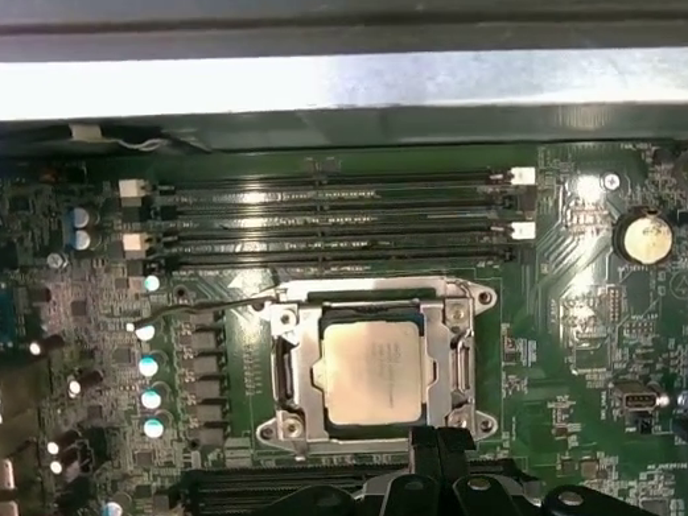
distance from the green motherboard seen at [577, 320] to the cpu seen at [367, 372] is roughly 9.2 cm
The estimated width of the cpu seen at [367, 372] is 4.6 cm.
